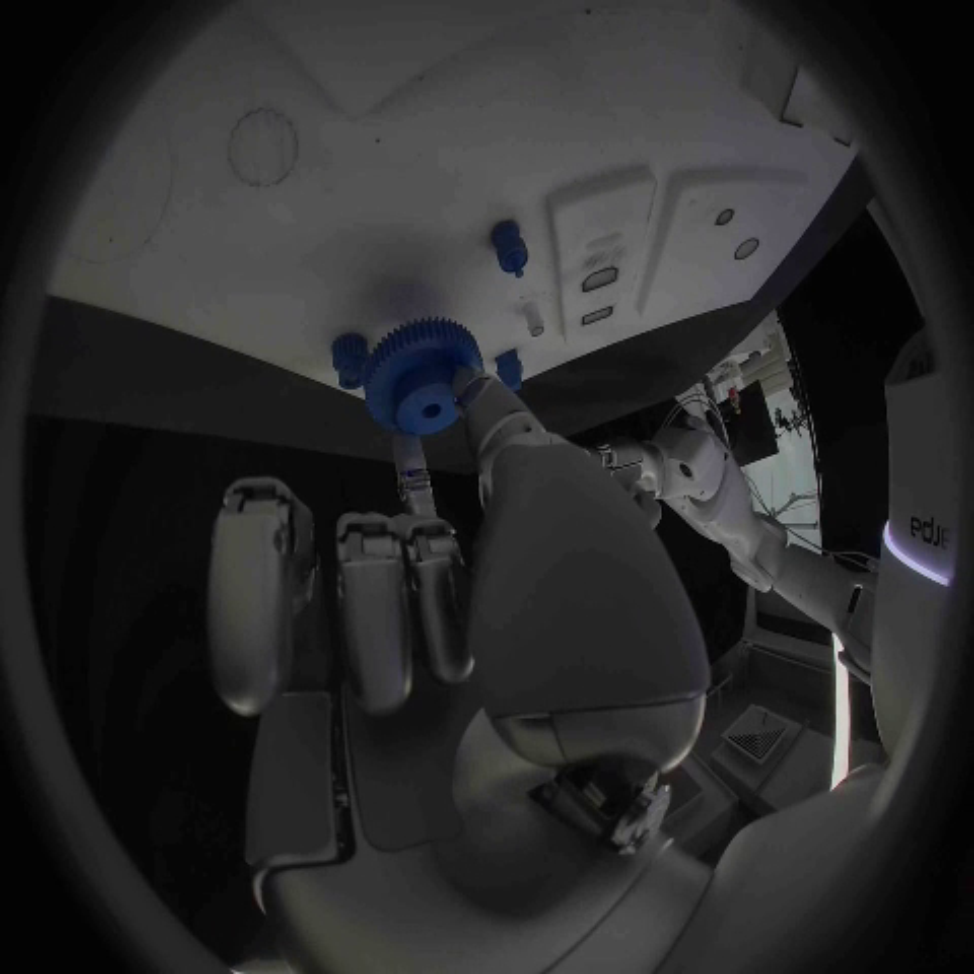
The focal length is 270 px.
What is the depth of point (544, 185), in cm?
8.5
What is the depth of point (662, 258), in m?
0.122
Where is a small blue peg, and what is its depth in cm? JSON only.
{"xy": [508, 244], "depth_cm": 10.0}
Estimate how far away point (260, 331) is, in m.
0.102
